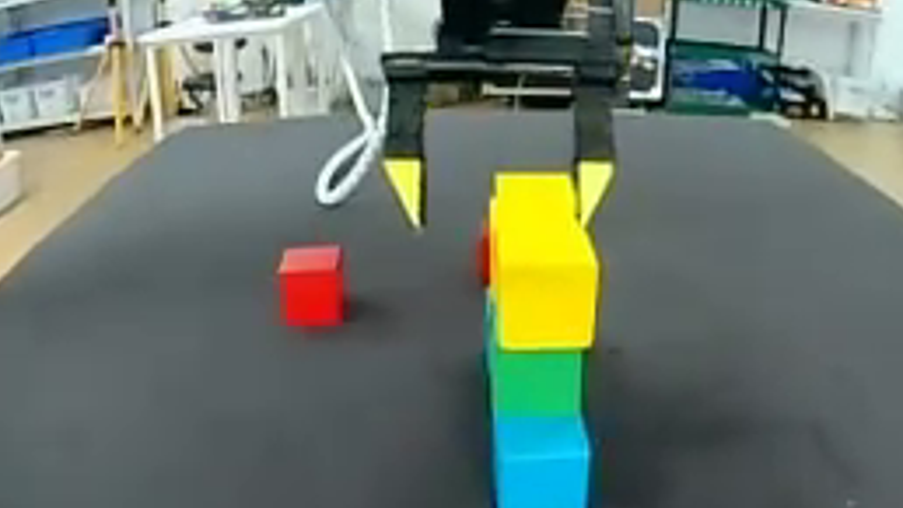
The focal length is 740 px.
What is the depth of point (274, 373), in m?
0.32
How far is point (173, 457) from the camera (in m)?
0.27
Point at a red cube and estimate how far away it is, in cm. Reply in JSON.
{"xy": [309, 275], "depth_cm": 35.2}
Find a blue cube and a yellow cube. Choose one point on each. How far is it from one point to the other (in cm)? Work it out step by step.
Blue cube: at (544, 460), depth ≈ 23.7 cm
Yellow cube: at (544, 257), depth ≈ 22.2 cm
Gap across the image ≈ 6.4 cm
Depth gap = 23.7 - 22.2 = 1.5 cm
Straight-line distance = sqrt(gap across the image^2 + depth gap^2) = sqrt(6.4^2 + 1.5^2) = 6.6 cm
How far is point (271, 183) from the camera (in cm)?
55.4
